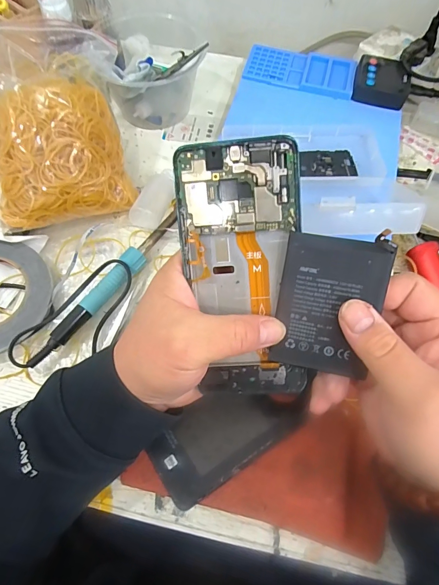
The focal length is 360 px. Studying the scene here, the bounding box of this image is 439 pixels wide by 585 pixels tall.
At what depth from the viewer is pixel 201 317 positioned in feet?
0.693

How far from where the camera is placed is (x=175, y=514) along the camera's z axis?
0.304 meters

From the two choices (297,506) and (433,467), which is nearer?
(433,467)

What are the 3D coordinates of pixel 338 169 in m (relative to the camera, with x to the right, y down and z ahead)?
(0.140, -0.144, 0.417)

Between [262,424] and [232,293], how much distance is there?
0.134 metres

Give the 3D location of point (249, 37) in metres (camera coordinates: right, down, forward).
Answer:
(0.053, -0.440, 0.613)

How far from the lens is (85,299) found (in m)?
0.360

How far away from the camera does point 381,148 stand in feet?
1.439

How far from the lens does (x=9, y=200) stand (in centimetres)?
36.9

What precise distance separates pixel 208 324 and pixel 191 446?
0.465ft

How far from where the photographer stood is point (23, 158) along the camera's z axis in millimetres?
352

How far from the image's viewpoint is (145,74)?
1.349 feet

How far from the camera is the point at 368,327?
0.659ft

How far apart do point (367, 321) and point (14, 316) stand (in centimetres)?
32.9

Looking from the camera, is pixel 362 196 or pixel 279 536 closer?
pixel 279 536

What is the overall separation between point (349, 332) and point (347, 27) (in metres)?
0.602

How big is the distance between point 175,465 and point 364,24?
69.3 centimetres

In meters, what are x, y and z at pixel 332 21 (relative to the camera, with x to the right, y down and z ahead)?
(0.184, -0.439, 0.575)

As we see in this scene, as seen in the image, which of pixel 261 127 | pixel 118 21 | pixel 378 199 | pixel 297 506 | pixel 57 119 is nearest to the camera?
pixel 297 506

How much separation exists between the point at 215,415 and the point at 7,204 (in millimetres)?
304

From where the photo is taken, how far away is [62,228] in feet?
1.359

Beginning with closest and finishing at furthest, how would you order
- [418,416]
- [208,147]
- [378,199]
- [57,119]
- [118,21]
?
[418,416], [208,147], [57,119], [378,199], [118,21]
